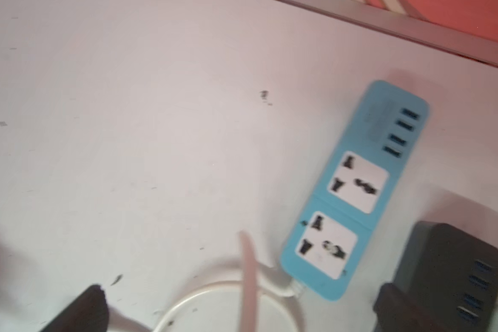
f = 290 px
Q: is the blue power strip seen at (339, 218) right of the gripper?
A: yes
Q: Would a 8.6 in forward shift leave the gripper's fingertips beyond the blue power strip seen at (339, 218)?
A: yes
